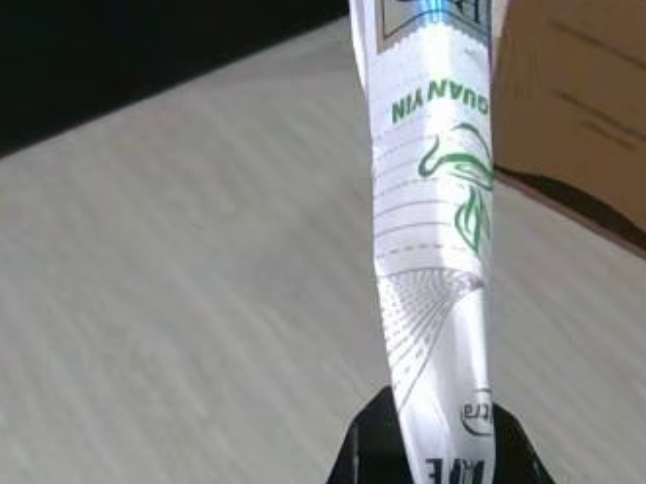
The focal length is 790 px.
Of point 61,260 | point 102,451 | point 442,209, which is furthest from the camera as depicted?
point 61,260

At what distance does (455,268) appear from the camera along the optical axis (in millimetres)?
78

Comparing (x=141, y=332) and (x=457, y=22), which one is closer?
(x=457, y=22)

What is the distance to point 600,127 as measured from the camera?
932 millimetres

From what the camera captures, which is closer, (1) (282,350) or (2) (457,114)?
(2) (457,114)

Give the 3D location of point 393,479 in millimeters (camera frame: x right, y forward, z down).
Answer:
(7, 73, 22)

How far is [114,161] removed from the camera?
1130mm

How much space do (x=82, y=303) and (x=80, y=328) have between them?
37mm

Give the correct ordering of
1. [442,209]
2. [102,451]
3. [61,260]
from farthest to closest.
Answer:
[61,260] > [102,451] > [442,209]

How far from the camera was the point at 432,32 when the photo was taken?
0.100 meters

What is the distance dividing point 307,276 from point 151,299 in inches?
7.65

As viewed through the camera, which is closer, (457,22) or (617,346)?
(457,22)

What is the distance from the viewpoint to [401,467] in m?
0.074

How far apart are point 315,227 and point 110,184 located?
290 millimetres

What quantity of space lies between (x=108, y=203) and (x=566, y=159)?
0.601 meters

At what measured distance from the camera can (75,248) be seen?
3.384ft

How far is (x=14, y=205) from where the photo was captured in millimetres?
1076

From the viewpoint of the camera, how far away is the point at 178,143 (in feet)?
3.784

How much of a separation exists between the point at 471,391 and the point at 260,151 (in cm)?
108.6

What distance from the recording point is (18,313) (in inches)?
38.17

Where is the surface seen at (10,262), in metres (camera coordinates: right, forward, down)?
(-0.394, 1.018, 0.027)

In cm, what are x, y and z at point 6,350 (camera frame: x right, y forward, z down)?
(-37.1, 93.8, 12.8)

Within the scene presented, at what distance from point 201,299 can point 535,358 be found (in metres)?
0.409
